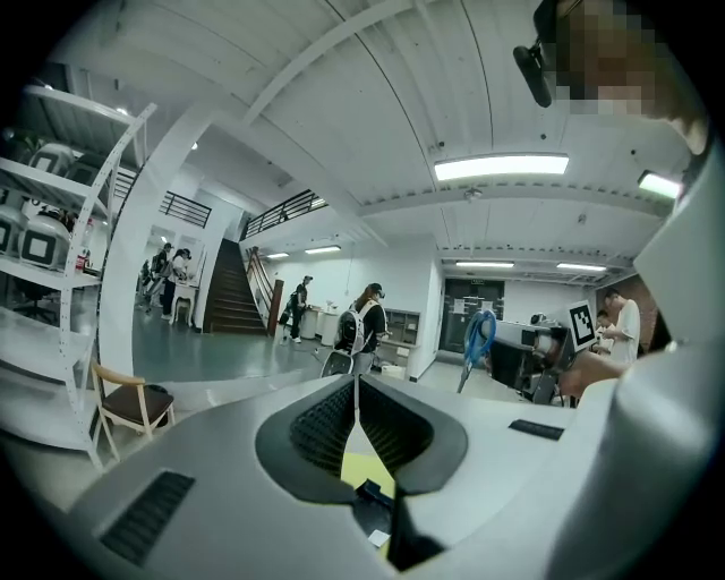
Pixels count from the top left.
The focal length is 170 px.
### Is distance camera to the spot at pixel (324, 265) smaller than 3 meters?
No.

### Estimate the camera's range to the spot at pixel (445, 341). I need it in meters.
5.02 meters.

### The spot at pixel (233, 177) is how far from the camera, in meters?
4.81 meters.

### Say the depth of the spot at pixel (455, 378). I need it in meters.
3.23 meters.

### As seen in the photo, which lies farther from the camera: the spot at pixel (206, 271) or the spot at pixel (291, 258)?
The spot at pixel (291, 258).

